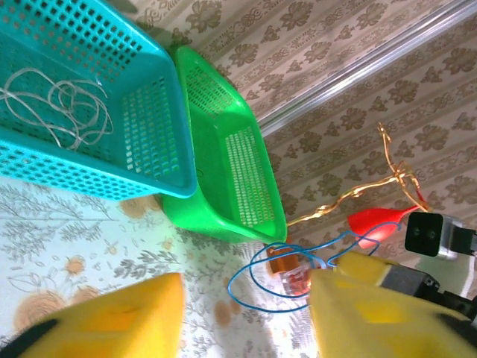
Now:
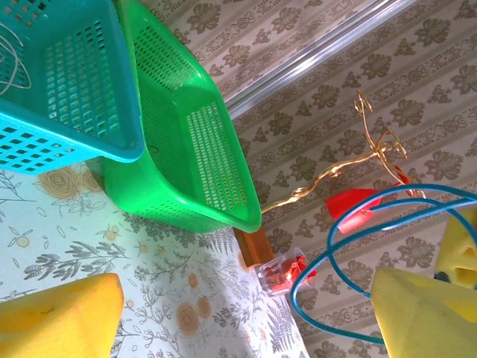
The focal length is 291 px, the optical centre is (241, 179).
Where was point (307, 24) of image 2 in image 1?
[337, 53]
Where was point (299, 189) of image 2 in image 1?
[323, 207]
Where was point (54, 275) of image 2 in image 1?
[131, 275]
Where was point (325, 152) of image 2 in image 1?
[350, 171]
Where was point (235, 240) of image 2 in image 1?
[264, 249]
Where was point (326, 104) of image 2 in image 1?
[354, 126]
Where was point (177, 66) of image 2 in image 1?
[219, 96]
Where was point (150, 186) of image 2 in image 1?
[198, 210]
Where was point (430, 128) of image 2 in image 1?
[453, 154]
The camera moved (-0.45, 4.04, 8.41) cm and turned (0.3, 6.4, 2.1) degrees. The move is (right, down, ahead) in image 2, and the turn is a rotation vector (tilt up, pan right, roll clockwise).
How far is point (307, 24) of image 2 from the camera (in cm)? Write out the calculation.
In image 1: (337, 53)
Lens distortion: small
Without the rotation = (337, 53) rotated by (-0.3, -6.4, -2.1) degrees = (297, 56)
Parallax in y = 56 − 24 = 32 px
Pixels from centre = 56 − 179 = -123 px
Depth = (focal length × move down − pixels from centre × move ahead) ÷ parallax = (291 × 4.04 − (-123) × 8.41) ÷ 32 = (1175.64 − (-1034.43)) ÷ 32 = 2210.07 ÷ 32 = 69.1 cm
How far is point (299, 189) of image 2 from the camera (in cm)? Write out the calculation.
In image 1: (323, 207)
Lens distortion: small
Without the rotation = (323, 207) rotated by (-0.3, -6.4, -2.1) degrees = (290, 205)
Parallax in y = 205 − 189 = 16 px
Pixels from centre = 205 − 179 = 26 px
Depth = (focal length × move down − pixels from centre × move ahead) ÷ parallax = (291 × 4.04 − 26 × 8.41) ÷ 16 = (1175.64 − 218.66) ÷ 16 = 956.98 ÷ 16 = 59.8 cm
